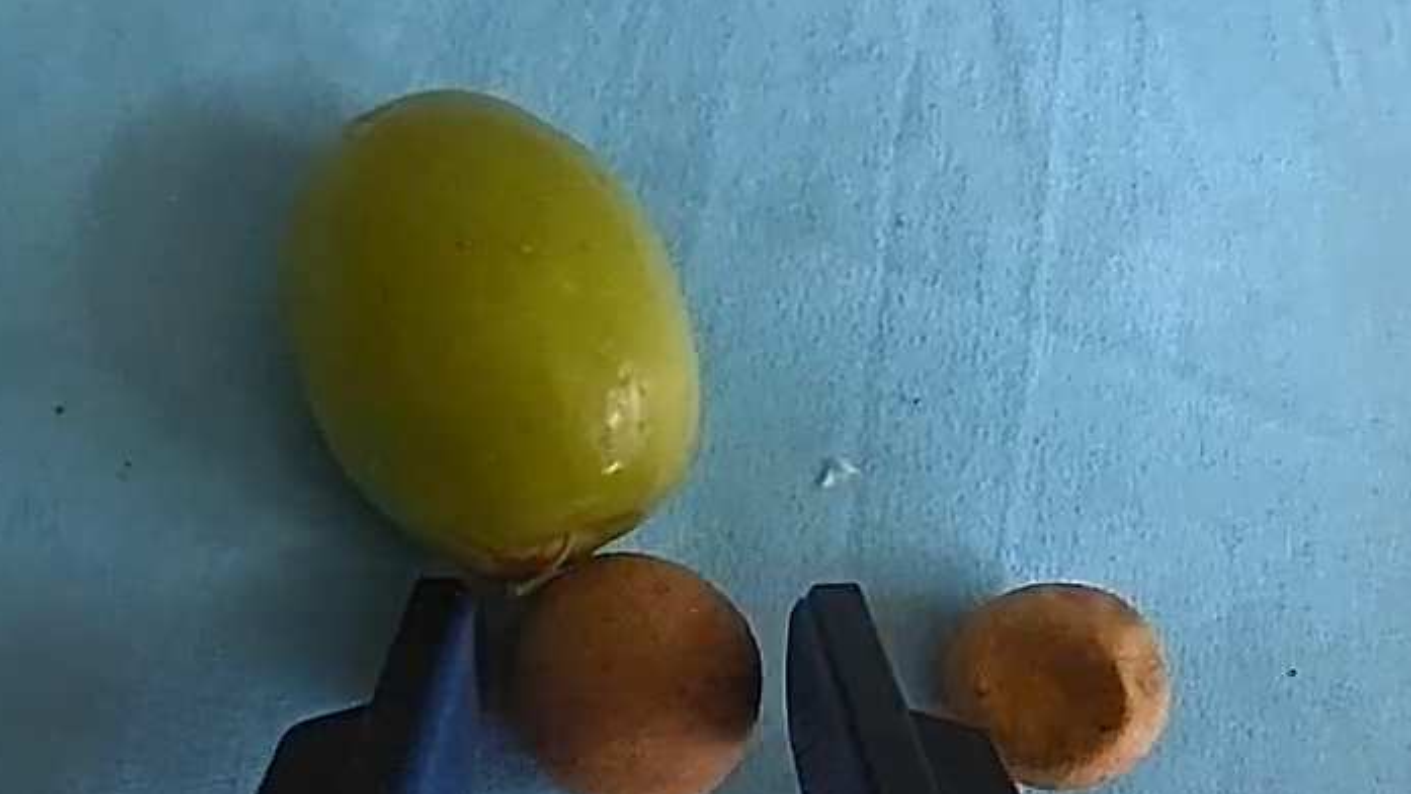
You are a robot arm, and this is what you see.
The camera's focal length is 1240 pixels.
Question: A caption banner slides in from one edge of the photo. From which edge, bottom or top, must it come to cover the small brown round fruit located at (628, 649) before the green fruit located at (482, 300)?
[A] bottom
[B] top
Answer: [A] bottom

Question: If the green fruit located at (482, 300) is the target, which direction of camera turn would correct the aim, right or left?
[A] right
[B] left
Answer: [B] left

Question: Suppose the robot wants the green fruit located at (482, 300) to leave its view as fast as possible. Should it rotate the camera right or left?
[A] left
[B] right
Answer: [B] right

Question: If a level laser beam moves downward across the image from its top, which of the green fruit located at (482, 300) or the small brown round fruit located at (628, 649) does it cross first?
[A] the green fruit
[B] the small brown round fruit
Answer: [A] the green fruit

